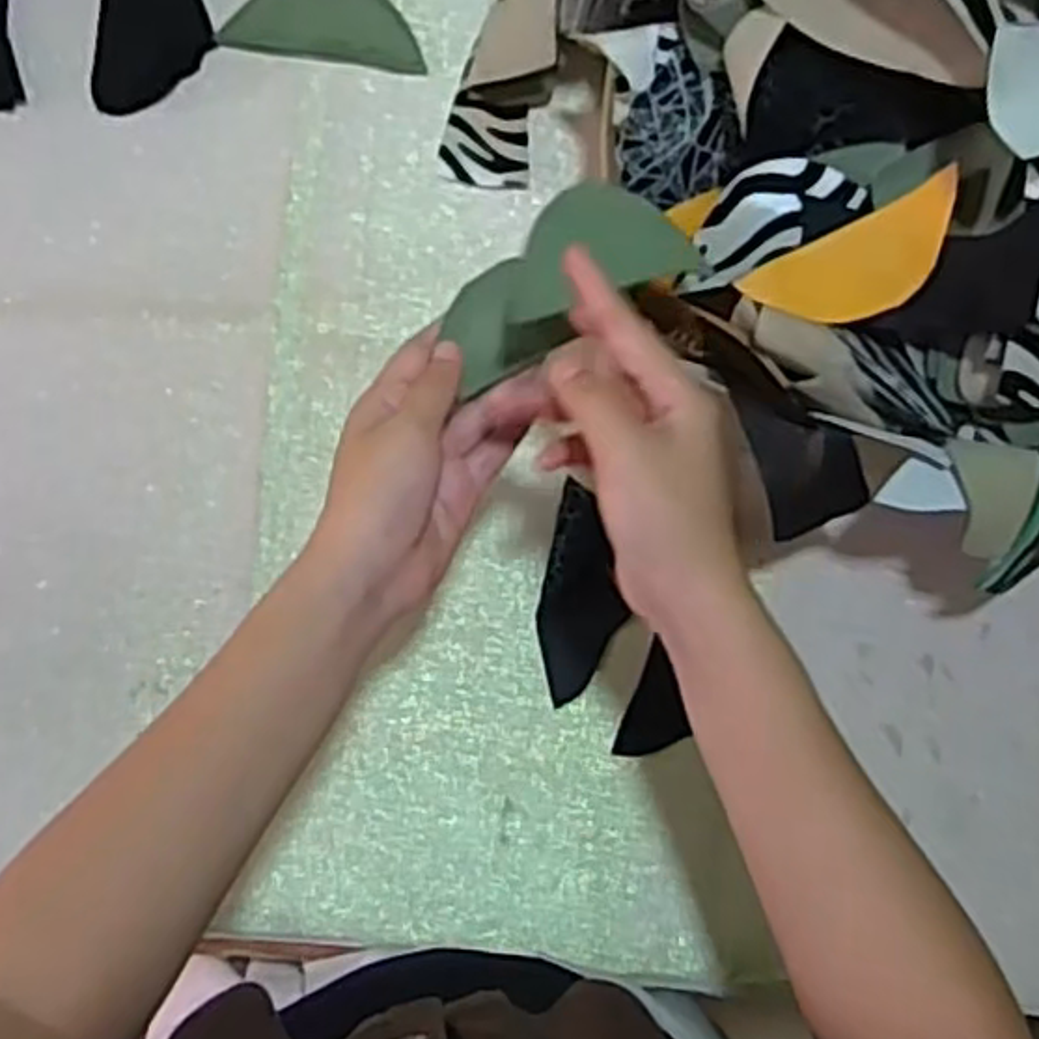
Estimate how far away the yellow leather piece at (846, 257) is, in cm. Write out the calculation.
Endpoints: (736, 289), (958, 169)
True span ≈ 11.5 cm
Apparent span = sqrt((958 - 736)^2 + (289 - 169)^2) = 252 px
Focal length ≈ 1140 px
Distance = focal length * true span / apparent span = 1140 * 11.5 / 252 = 52.0 cm
